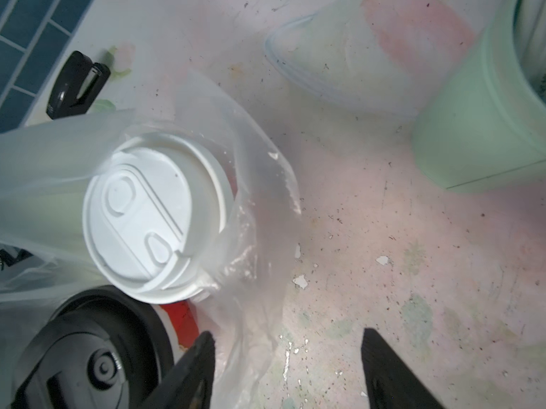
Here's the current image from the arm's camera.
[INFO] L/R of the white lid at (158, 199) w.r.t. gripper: Left.
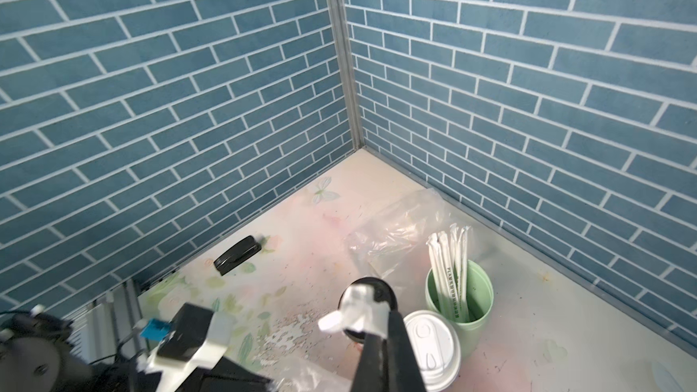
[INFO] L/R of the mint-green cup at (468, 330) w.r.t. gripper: Right.
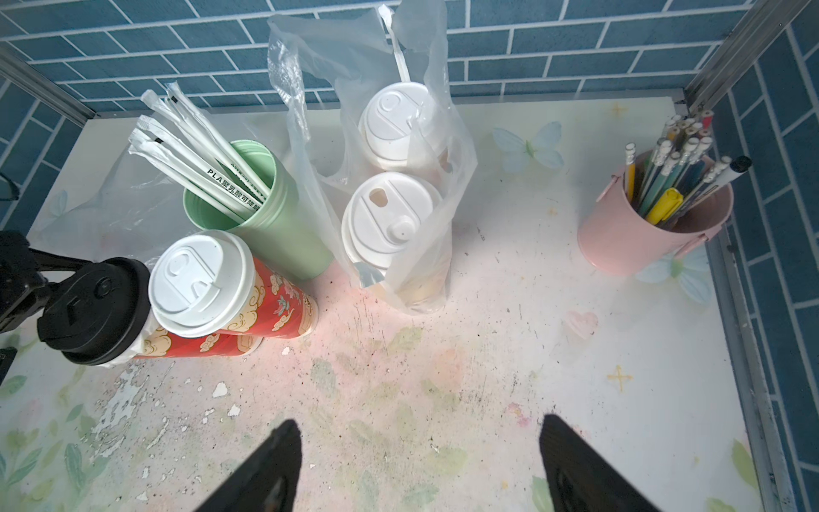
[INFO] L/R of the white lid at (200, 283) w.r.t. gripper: Left.
